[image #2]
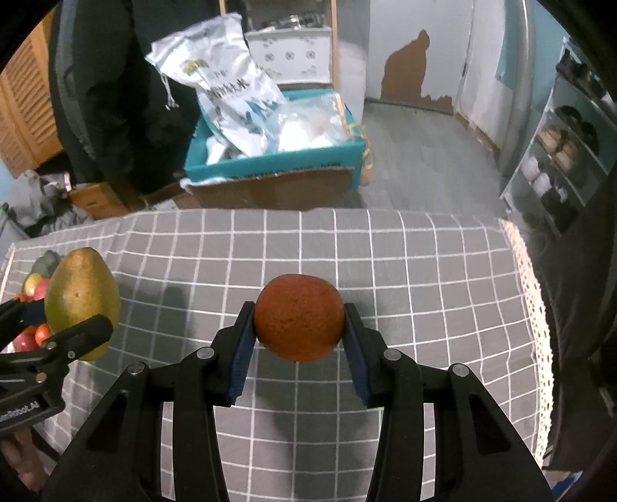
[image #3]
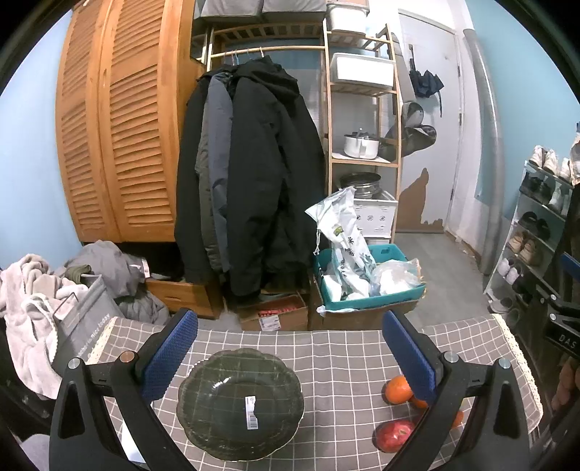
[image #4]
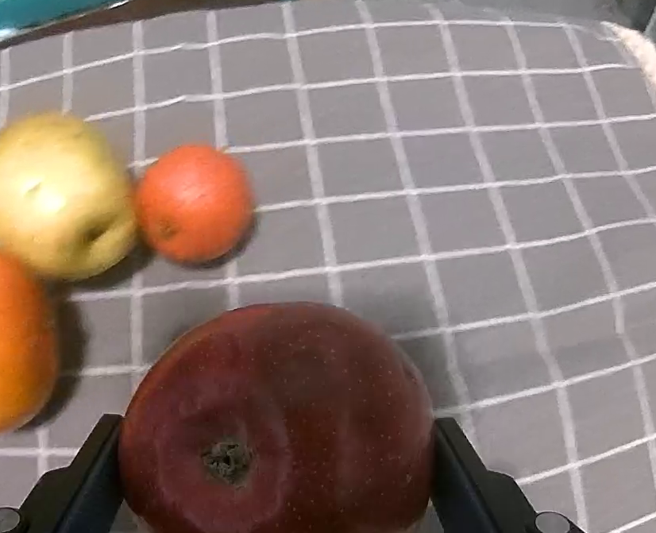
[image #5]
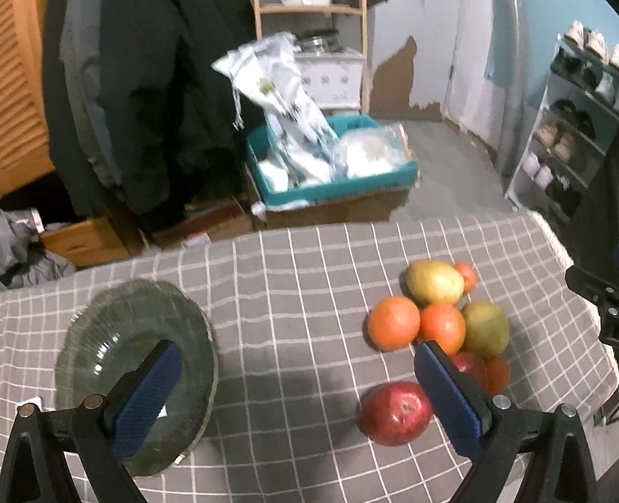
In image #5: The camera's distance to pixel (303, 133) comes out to 535 millimetres.
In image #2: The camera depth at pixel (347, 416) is 181 millimetres.
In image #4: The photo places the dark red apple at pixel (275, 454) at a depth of 76 millimetres.
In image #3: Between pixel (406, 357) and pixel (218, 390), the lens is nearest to pixel (406, 357).
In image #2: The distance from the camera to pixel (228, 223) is 277 millimetres.
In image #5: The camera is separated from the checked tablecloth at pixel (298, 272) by 366 millimetres.
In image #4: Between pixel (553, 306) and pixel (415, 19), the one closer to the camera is pixel (553, 306).
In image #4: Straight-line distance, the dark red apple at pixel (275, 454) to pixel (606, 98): 259 millimetres.
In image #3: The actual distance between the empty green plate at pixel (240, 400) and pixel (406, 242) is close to 1666 millimetres.
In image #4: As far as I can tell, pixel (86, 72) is 221 millimetres from the camera.
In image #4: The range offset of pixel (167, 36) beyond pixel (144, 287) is 37 millimetres.
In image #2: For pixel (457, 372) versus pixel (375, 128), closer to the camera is pixel (457, 372).
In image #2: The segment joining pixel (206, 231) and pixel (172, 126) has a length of 395 millimetres.
